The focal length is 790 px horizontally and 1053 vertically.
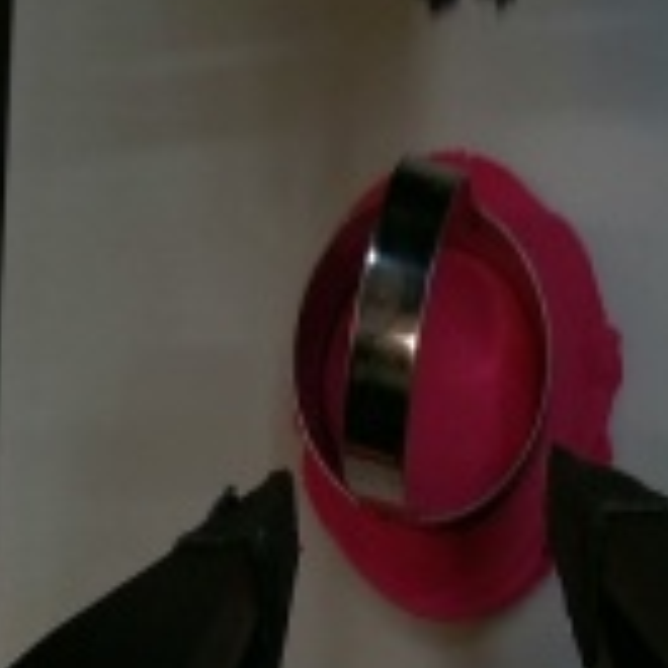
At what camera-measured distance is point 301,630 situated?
0.660ft

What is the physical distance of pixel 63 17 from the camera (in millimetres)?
244

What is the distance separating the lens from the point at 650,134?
0.204 metres

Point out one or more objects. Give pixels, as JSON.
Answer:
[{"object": "cutter", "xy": [402, 326]}, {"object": "dough", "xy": [493, 452]}]

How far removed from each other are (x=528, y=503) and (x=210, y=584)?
0.101 meters

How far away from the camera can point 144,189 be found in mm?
230

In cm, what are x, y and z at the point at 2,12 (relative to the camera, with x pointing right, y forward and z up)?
(-9.9, 24.9, 7.2)

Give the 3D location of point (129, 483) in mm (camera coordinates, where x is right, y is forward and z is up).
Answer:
(-55, 217, -31)

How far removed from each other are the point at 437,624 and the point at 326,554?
0.104 feet

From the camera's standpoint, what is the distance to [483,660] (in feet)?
0.627

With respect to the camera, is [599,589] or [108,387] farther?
[108,387]

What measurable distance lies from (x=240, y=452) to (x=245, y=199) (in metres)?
0.053

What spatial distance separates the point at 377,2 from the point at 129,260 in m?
0.088

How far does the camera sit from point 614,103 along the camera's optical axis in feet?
0.680

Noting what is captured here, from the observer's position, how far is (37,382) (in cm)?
22.7

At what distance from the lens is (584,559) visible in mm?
122

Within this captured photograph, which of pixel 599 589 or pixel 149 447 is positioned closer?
pixel 599 589
